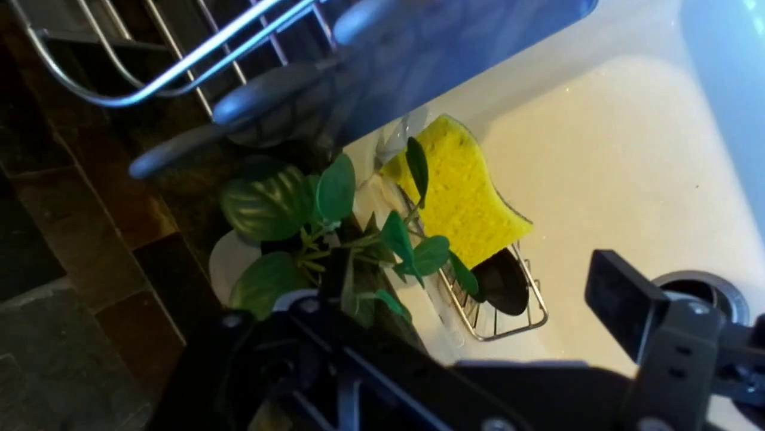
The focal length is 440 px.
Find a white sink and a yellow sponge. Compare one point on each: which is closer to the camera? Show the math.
White sink: at (598, 179), depth: about 47.6 cm
Yellow sponge: at (455, 195), depth: about 35.0 cm
Compare the depths: 35.0 < 47.6
Closer to the camera: yellow sponge
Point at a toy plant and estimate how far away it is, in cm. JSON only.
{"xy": [397, 235], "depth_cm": 25.6}
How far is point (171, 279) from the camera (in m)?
0.348
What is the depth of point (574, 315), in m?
0.527
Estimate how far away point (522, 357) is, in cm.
55.3
